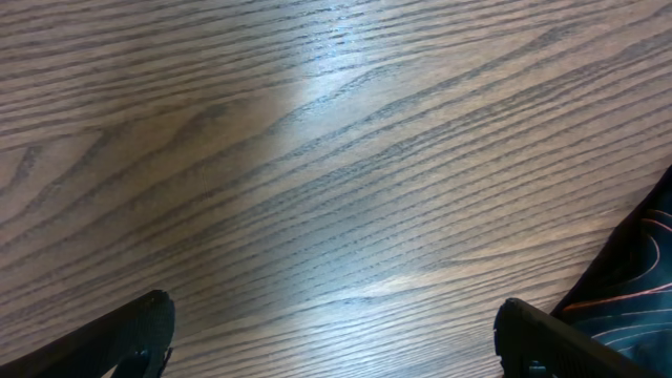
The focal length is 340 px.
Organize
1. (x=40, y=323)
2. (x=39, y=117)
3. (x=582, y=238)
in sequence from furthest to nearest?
(x=582, y=238) > (x=40, y=323) > (x=39, y=117)

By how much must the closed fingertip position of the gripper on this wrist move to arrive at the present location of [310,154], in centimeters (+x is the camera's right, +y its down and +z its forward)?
(-1.3, -5.2, 8.1)

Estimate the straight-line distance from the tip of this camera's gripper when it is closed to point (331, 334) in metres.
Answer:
0.128

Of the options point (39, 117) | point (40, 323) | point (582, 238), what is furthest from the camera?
point (582, 238)

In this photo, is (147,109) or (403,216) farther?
(403,216)

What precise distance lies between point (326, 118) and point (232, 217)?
71 millimetres

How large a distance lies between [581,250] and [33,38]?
1.049 ft

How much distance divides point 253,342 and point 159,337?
0.127 m

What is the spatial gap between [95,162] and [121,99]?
33mm

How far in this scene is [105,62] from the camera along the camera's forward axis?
148mm

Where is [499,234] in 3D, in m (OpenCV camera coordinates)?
(0.100, 0.028, 0.210)

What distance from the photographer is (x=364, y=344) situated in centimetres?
21.8

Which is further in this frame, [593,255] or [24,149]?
[593,255]

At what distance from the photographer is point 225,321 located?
0.196 meters

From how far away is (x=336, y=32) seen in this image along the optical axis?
161 mm

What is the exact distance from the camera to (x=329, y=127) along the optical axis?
0.568ft

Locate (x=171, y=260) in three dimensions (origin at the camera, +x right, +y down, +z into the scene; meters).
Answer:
(-0.088, 0.038, 0.180)

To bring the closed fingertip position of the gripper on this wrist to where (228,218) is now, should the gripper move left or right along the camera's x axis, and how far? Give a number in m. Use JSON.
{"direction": "left", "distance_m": 0.056}

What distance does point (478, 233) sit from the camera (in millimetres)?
208

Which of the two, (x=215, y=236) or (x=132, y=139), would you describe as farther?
(x=215, y=236)

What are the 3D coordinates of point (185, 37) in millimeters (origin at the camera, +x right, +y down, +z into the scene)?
(-68, -68, 151)

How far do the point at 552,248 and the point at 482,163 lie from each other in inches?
3.28

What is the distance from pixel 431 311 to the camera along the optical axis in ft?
0.718

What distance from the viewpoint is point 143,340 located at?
81mm

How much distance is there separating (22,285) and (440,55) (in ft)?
0.790

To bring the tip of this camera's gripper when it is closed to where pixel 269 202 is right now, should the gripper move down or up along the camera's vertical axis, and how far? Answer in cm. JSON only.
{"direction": "up", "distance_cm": 2.7}

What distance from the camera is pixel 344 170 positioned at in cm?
18.2
